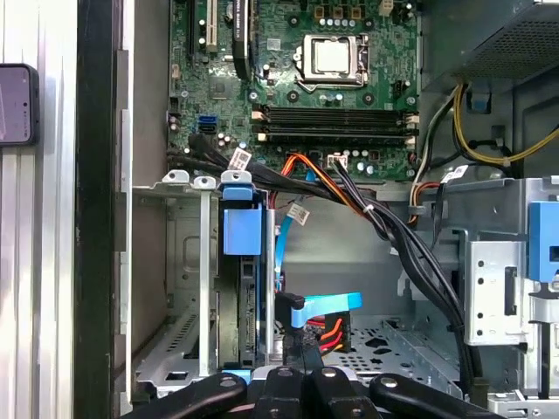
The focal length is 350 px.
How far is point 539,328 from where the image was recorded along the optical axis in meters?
0.203

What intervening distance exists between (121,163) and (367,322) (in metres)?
0.281

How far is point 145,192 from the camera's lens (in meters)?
0.225

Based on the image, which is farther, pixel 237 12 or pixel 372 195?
pixel 372 195

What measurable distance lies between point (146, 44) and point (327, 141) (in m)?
0.174

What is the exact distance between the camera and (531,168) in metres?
0.327

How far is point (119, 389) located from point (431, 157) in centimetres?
32.0

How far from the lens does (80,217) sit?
0.576 feet

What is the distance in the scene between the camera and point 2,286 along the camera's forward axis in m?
0.344

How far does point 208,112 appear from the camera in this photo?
0.334 meters

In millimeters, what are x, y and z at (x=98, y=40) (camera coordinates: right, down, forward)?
(-93, -89, 175)

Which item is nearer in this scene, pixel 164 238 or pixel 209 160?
pixel 209 160

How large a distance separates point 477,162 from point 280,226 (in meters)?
0.189

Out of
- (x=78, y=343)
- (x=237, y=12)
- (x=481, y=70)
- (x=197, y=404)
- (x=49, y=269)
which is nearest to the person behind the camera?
(x=197, y=404)

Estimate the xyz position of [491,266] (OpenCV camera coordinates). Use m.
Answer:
(0.123, 0.031, 0.198)

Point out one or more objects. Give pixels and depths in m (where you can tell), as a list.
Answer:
- blue data cable (324, 305)
- blue carrier handle (241, 232): 0.198 m
- disk (251, 315): 0.205 m

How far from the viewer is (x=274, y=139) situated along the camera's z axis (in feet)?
1.051

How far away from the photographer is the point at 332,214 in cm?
35.8
